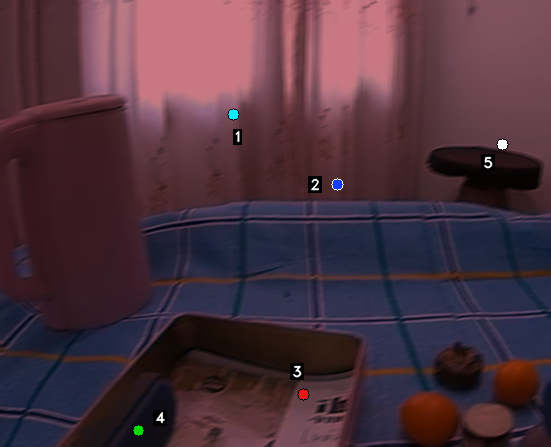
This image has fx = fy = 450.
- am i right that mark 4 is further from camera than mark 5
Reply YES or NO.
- NO
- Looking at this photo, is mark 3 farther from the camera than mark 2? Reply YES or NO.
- NO
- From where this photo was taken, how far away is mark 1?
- From the viewpoint of this photo, mark 1 is 1.418 m away.
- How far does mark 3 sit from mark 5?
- The actual distance between mark 5 and mark 3 is close to 2.508 m.
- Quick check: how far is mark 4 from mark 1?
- Mark 4 and mark 1 are 1.393 m apart.
